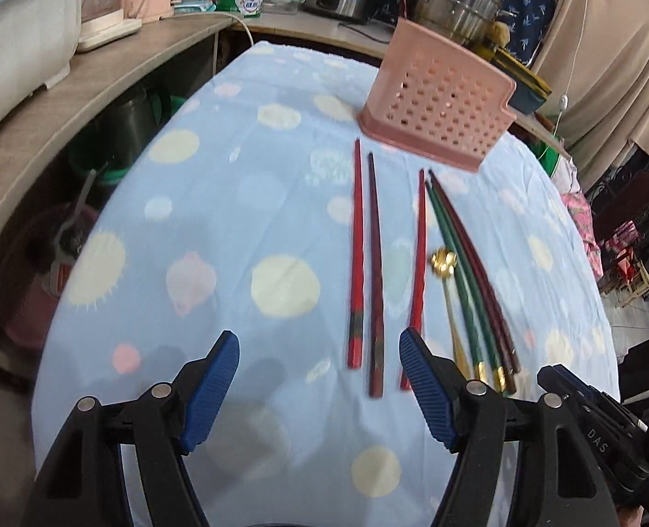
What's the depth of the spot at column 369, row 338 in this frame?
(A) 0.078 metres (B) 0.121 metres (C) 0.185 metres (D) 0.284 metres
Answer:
C
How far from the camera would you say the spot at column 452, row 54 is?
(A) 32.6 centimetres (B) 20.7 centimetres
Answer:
B
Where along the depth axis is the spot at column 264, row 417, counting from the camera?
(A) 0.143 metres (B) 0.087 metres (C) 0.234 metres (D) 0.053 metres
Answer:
A
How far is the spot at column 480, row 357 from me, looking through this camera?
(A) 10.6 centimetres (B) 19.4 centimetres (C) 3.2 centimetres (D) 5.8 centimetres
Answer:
B
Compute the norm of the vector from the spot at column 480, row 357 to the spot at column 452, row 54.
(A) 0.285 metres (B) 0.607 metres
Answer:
A
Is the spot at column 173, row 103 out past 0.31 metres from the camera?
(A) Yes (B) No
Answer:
A
